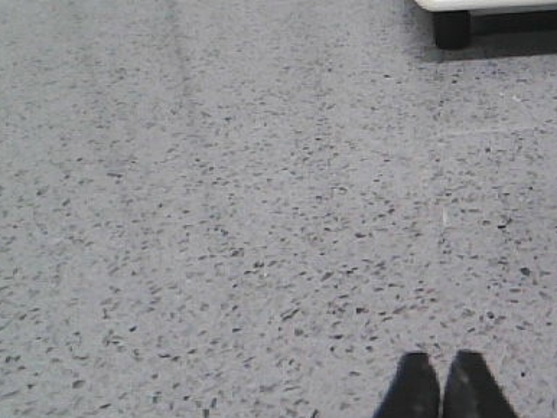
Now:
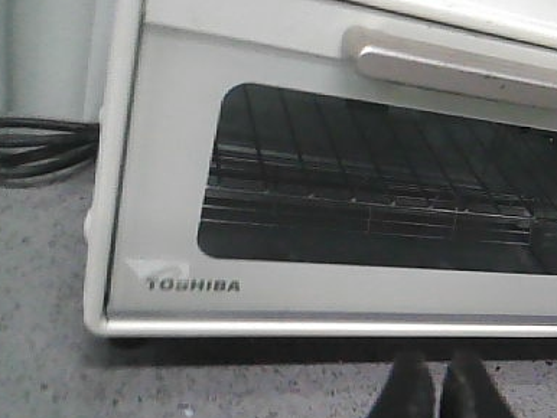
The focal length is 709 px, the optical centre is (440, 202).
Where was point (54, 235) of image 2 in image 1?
out of view
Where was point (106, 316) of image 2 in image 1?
out of view
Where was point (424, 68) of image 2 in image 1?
out of view
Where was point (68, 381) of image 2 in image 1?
[407, 72]
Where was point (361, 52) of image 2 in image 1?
out of view
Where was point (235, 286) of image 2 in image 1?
out of view
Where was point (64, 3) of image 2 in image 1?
out of view
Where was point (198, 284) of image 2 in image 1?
out of view
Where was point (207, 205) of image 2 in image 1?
out of view
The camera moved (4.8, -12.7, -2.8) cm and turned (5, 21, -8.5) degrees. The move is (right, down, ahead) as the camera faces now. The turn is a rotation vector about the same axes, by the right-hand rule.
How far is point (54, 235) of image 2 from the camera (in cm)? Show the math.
Match in image 1: out of view, so can't triangulate
Depth ≈ 42.4 cm
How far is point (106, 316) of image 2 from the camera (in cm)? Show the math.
Match in image 1: out of view, so can't triangulate
Depth ≈ 32.6 cm
